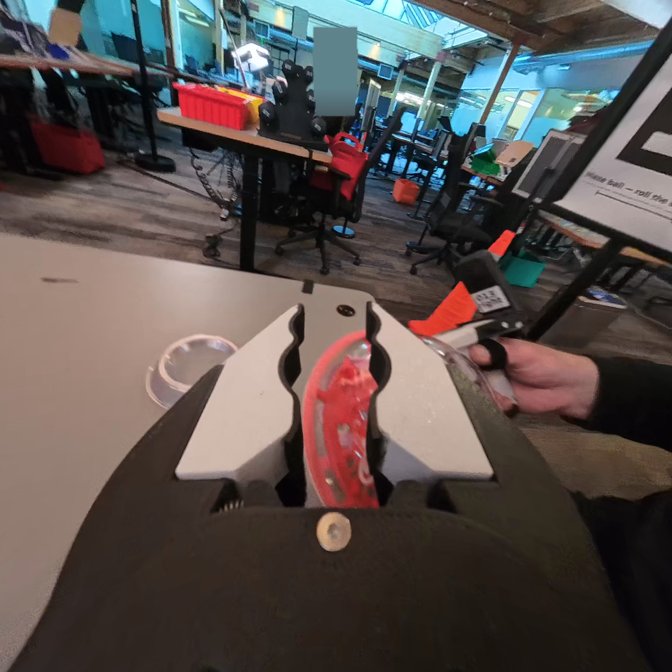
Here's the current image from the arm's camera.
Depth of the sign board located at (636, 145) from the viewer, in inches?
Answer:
15.3 in
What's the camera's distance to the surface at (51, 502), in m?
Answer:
0.208 m
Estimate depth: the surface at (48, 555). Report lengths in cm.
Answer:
18.7 cm
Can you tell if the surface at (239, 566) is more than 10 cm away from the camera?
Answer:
no
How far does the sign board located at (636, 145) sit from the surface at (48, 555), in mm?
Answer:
756 mm
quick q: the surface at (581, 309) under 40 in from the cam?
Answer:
no
